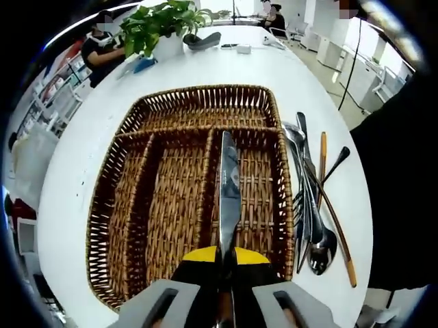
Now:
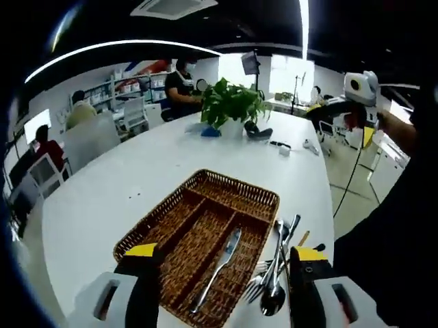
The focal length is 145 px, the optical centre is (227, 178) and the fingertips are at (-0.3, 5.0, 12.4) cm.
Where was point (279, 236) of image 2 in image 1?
[294, 146]
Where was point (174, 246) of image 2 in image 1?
[145, 236]
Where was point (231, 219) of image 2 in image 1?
[209, 146]
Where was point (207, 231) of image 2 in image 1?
[179, 183]
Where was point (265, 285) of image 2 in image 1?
[309, 239]
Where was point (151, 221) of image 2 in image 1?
[101, 210]
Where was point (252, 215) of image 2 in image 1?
[238, 127]
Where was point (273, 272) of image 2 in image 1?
[312, 213]
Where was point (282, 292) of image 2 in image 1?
[331, 237]
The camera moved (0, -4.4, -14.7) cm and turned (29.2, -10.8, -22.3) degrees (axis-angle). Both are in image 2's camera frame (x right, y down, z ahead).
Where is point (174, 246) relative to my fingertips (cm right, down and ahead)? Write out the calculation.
Match in image 1: (145, 236)
Lens distortion: too large to triangulate
Estimated depth ≈ 27.9 cm
Right of the camera ≈ -11.8 cm
Down from the camera ≈ 15.1 cm
From the fingertips = (right, down, depth) - fingertips = (-11.8, 15.1, 27.9) - (-0.3, 5.0, 12.4) = (-11.5, 10.1, 15.5) cm
Between the fingers? no
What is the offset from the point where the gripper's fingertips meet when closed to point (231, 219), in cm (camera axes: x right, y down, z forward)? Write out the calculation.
Match in image 1: (209, 146)
Lens distortion: small
Corrected for the turn = (209, 146) rotated by (-29.2, 10.8, 22.3) degrees = (235, 221)
Disparity in x = 235 - 231 = 4 px, too small to triangulate
Estimated depth ≈ 30.3 cm
Right of the camera ≈ 0.9 cm
Down from the camera ≈ 8.8 cm
From the fingertips = (right, down, depth) - fingertips = (0.9, 8.8, 30.3) - (-0.3, 5.0, 12.4) = (1.2, 3.8, 17.9) cm
Between the fingers? no
